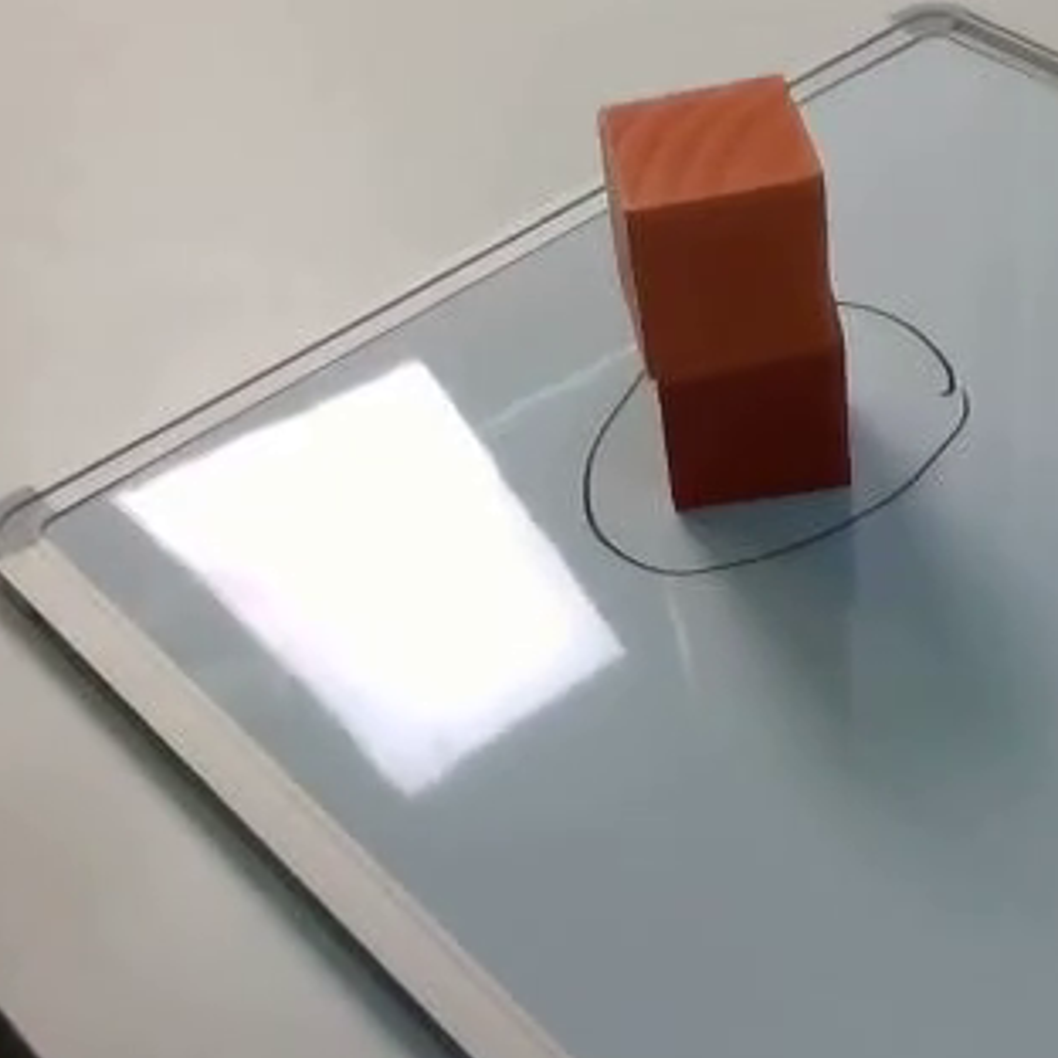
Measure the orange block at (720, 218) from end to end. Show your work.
True span ≈ 6.8 cm
Edge pixels: (696, 93), (749, 363)
Span in pixels = √((749 − 696)² + (363 − 93)²) = 275 px
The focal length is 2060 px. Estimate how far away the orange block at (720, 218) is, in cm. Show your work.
Distance from the camera = focal length × true span ÷ span in pixels = 2060 × 6.8 ÷ 275 = 50.9 cm
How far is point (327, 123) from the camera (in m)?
0.75
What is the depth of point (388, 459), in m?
0.61
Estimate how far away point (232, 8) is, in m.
0.82
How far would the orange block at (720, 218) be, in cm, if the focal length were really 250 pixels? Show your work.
Distance from the camera = focal length × true span ÷ span in pixels = 250 × 6.8 ÷ 275 = 6.2 cm
